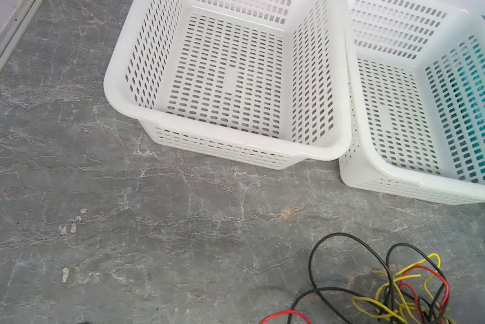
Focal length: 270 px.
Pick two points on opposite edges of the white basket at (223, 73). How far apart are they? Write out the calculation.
Actual size ≈ 27.5 cm
Edges: (110, 62), (344, 62)
Size in pixels = 344 − 110 = 234 px
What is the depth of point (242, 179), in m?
0.37
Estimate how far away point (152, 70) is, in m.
0.35
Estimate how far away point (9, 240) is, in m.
0.29
